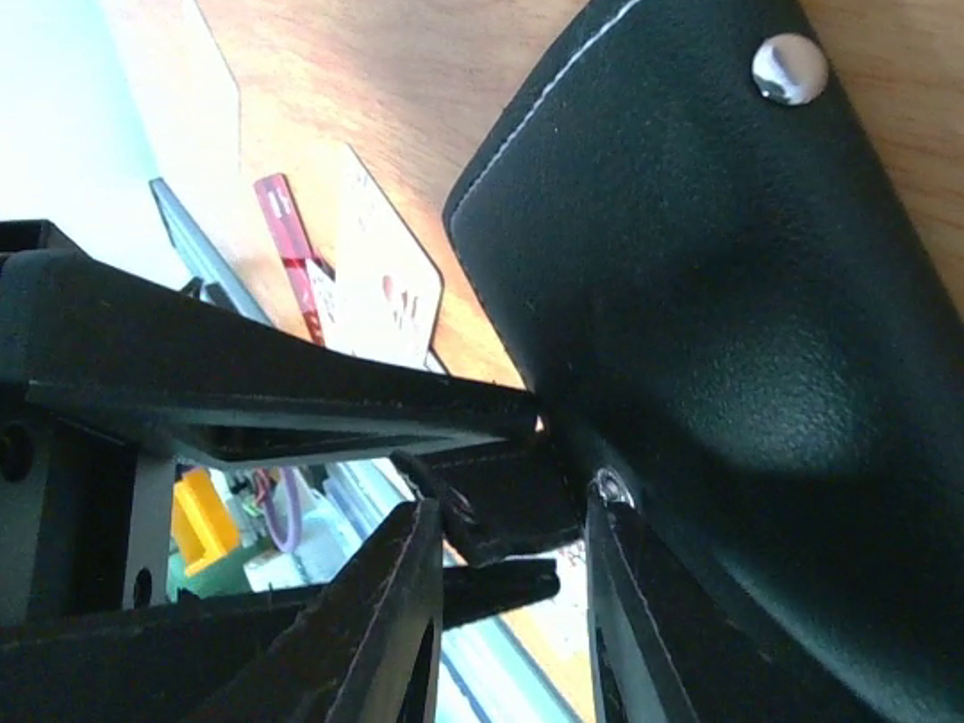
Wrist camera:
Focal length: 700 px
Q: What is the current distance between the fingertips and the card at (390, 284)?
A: ~4.6 in.
